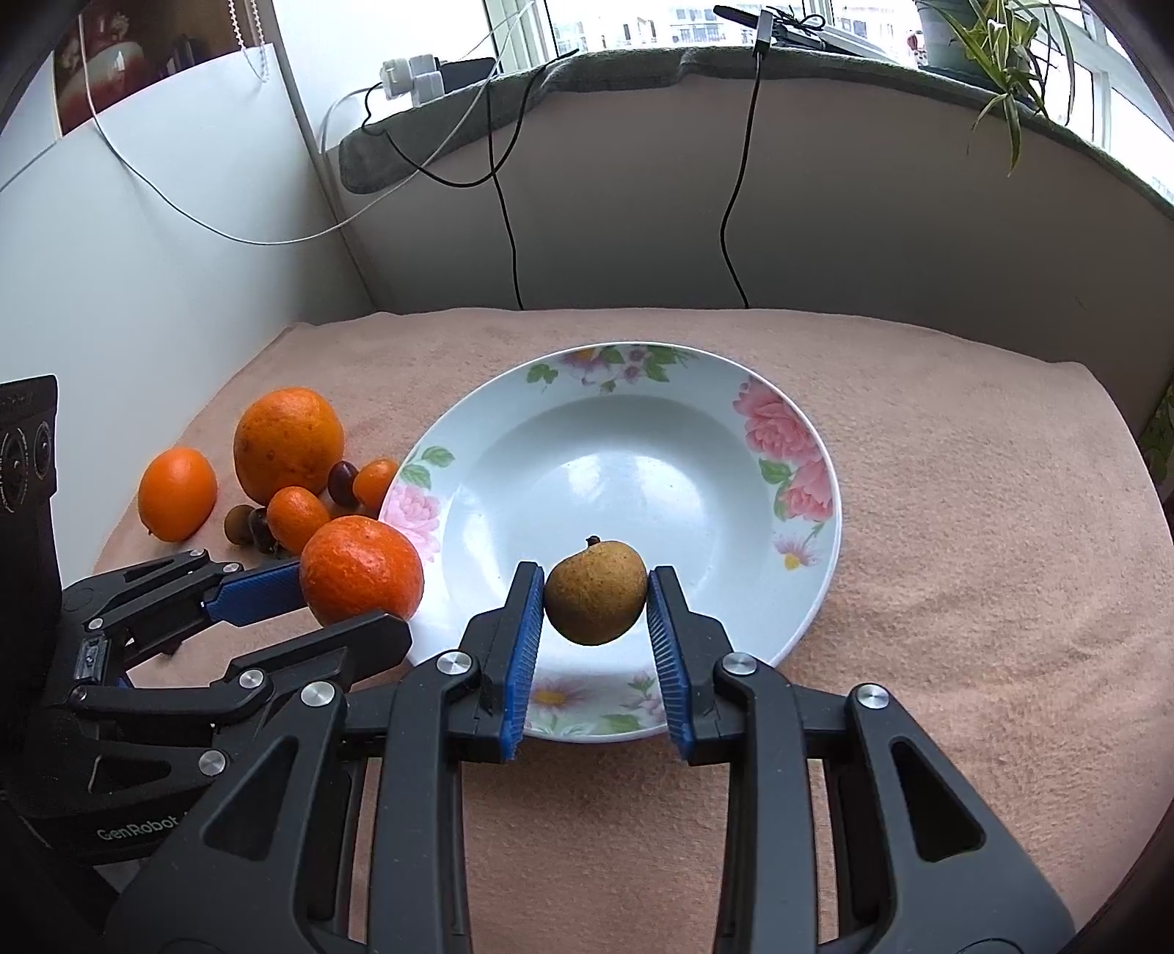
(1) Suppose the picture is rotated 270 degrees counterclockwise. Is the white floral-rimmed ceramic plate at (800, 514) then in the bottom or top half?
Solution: Bottom.
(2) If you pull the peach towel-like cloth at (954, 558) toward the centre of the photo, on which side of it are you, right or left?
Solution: Left.
